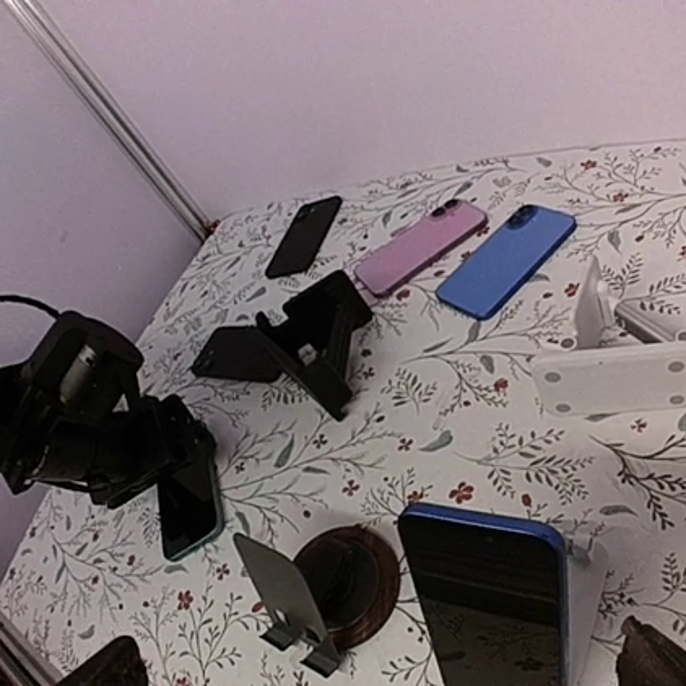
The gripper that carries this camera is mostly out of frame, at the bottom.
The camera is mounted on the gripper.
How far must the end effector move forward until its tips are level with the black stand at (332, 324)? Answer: 43.7 cm
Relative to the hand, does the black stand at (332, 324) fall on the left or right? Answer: left
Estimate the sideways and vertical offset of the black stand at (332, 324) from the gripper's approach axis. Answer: left 4.0 cm, down 8.2 cm
